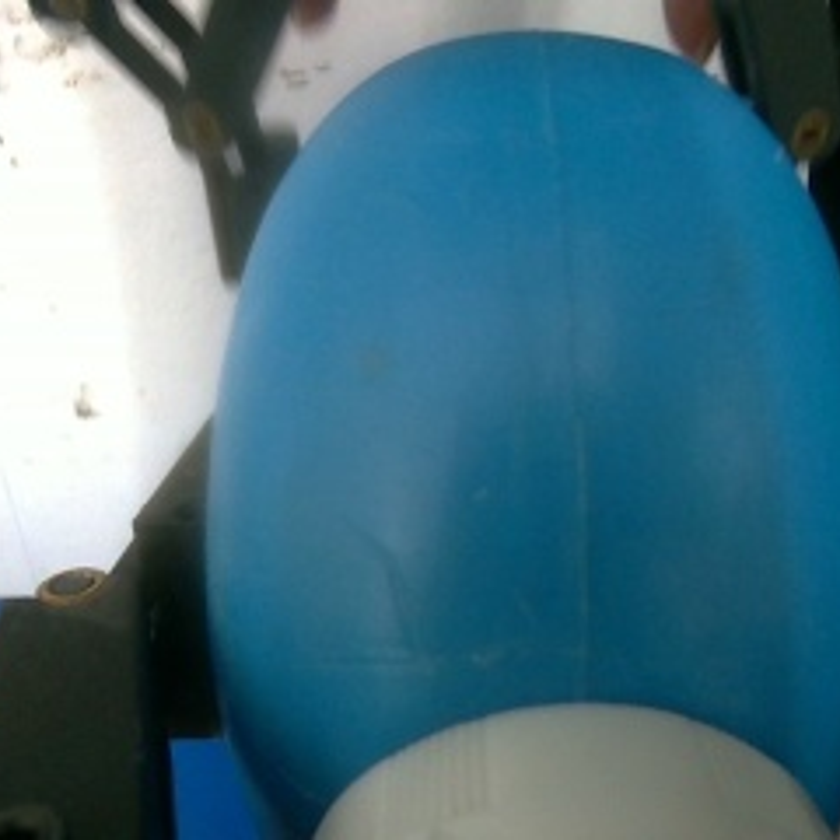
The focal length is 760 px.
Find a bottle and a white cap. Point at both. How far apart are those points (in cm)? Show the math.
Bottle: at (551, 383), depth ≈ 6.6 cm
White cap: at (568, 792), depth ≈ 5.6 cm
Gap in the image plane ≈ 3.1 cm
Depth gap = 6.6 − 5.6 = 1.0 cm
Total distance = √(gap in the image plane² + depth gap²) = √(3.1² + 1.0²) = 3.3 cm
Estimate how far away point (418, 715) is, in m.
0.07
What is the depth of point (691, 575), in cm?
6.5
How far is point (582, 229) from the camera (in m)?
0.07
